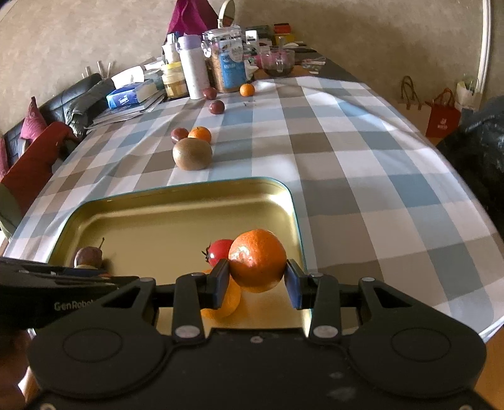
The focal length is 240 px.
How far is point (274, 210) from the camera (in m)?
0.266
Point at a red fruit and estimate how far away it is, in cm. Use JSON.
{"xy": [217, 251], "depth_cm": 20.1}
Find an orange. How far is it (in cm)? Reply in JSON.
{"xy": [258, 256], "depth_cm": 12.1}
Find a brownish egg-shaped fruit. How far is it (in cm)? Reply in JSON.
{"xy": [191, 153], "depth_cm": 32.1}
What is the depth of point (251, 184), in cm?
27.0
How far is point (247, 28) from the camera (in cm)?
128.5
